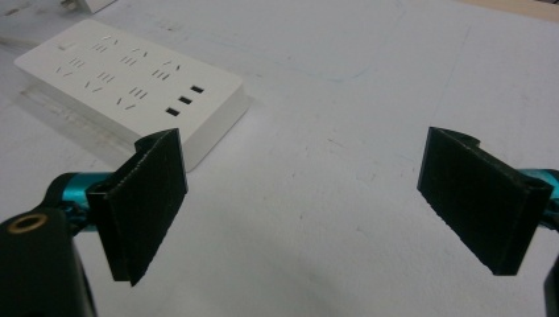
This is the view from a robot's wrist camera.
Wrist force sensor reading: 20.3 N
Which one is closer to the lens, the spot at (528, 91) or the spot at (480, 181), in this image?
Going with the spot at (480, 181).

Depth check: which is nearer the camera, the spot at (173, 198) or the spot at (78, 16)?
The spot at (173, 198) is in front.

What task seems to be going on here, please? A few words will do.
Possibly reaching for a power strip

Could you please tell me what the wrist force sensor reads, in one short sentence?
The wrist force sensor reads 20.3 N.

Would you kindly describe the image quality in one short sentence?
The image is somewhat soft and grainy, with fairly dim, even lighting.

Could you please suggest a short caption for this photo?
Open gripper near a white power strip

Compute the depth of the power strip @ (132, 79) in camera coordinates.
Its depth is about 240 mm.

